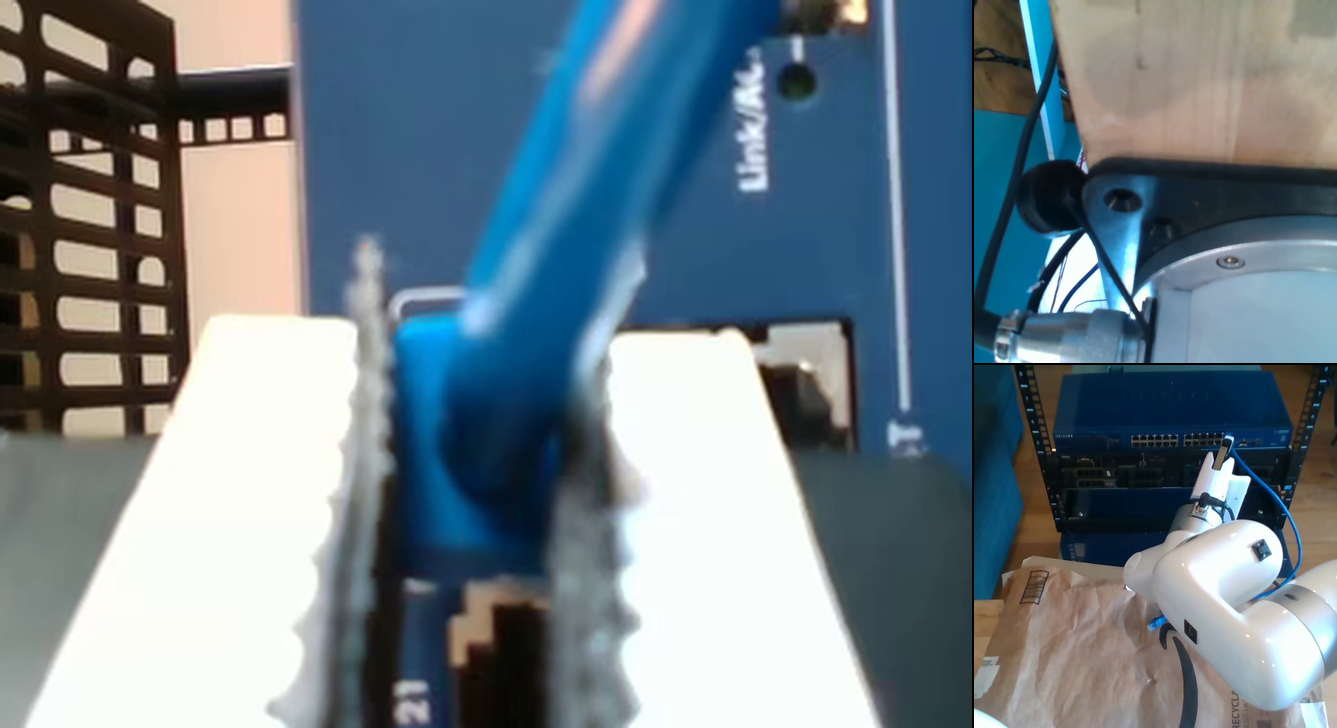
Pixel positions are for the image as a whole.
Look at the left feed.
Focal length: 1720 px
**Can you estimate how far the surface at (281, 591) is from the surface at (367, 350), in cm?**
Roughly 3 centimetres

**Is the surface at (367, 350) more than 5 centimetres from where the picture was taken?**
Yep

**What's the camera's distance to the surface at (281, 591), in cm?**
Roughly 8 centimetres

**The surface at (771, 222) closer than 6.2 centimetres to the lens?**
Nope

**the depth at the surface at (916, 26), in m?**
Roughly 0.11 metres

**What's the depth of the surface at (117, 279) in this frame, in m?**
Roughly 0.52 metres

